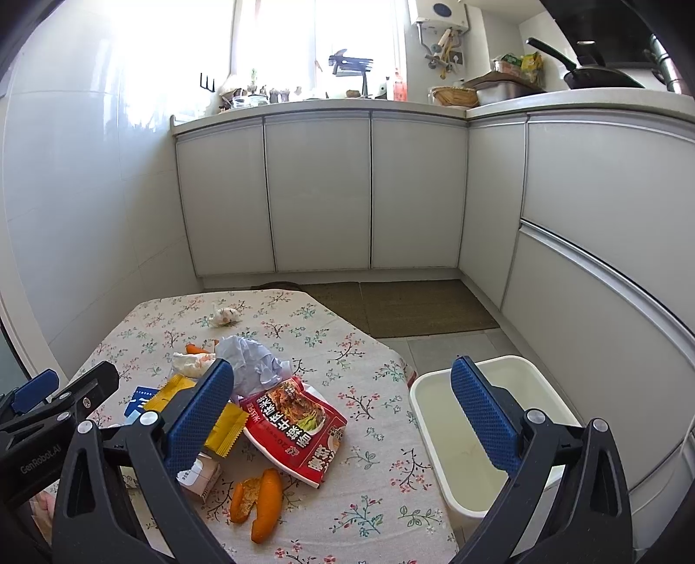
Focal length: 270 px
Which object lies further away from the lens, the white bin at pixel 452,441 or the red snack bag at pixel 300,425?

The white bin.

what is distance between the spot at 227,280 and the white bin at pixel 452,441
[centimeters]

I get 109.5 cm.

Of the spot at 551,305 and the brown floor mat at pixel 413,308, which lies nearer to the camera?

The spot at 551,305 is closer.

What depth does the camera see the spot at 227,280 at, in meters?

It's roughly 1.151 m from the lens.

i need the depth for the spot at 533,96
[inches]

It's roughly 16.6 in from the lens.

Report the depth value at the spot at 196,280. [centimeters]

111.3 cm or so.

